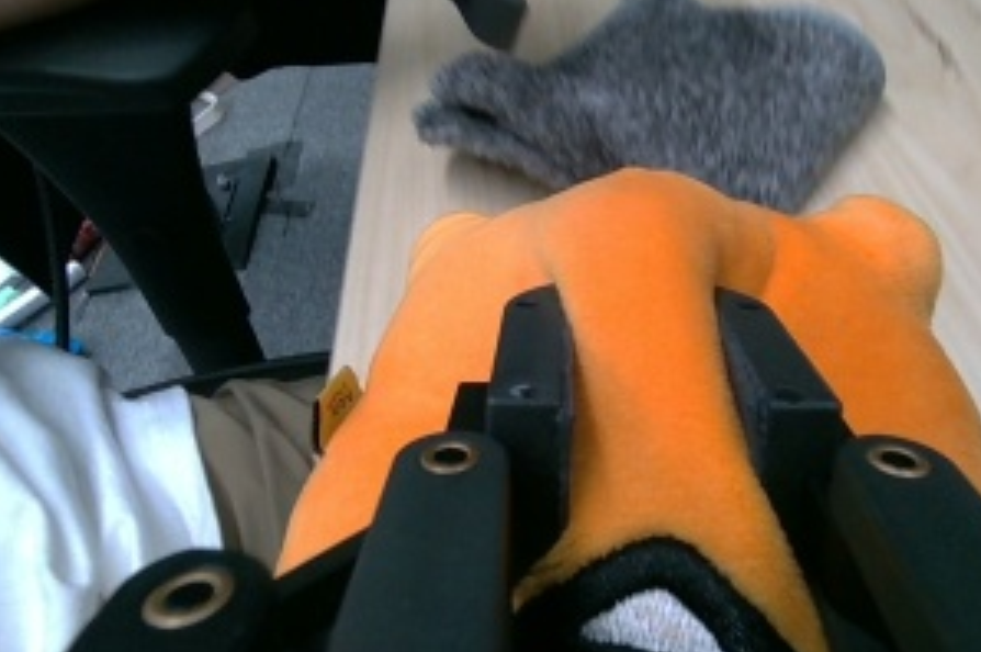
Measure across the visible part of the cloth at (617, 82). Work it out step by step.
Real size ~ 16.4 cm
Opposite edges: (446, 67), (873, 105)
Size in the image = sqrt((873 - 446)**2 + (105 - 67)**2) = 429 px
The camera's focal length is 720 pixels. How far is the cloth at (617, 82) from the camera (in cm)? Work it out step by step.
Depth = focal length * real size / size in the image = 720 * 16.4 / 429 = 27.5 cm
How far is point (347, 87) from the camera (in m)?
1.575
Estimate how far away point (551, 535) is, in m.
0.073
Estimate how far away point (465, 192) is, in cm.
30.3
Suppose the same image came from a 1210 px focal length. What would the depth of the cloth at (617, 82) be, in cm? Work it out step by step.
Depth = focal length * real size / size in the image = 1210 * 16.4 / 429 = 46.3 cm
